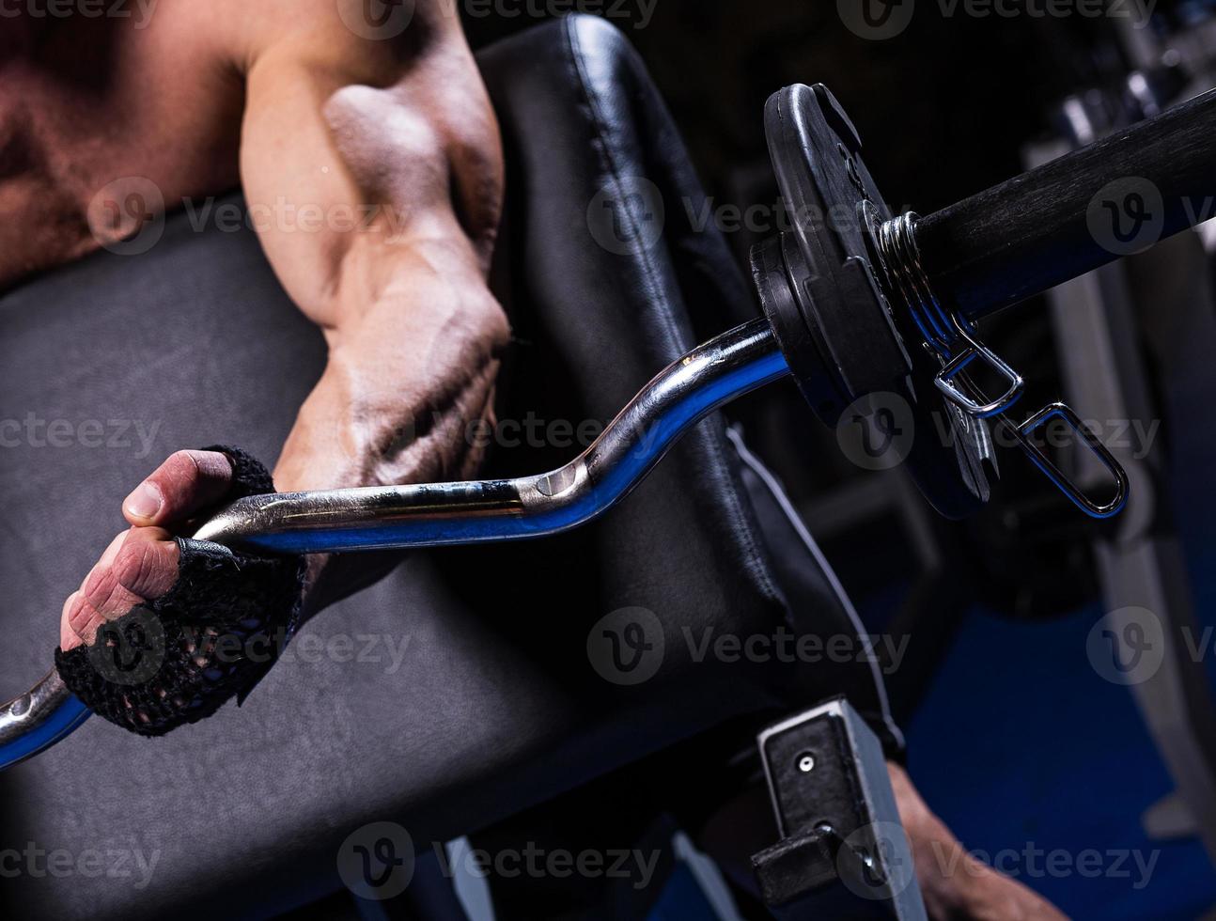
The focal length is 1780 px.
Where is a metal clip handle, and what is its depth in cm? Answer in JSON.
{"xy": [1058, 472], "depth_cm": 70.3}
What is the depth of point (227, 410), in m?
1.042
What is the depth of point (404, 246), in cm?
98.3
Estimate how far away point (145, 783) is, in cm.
100.4
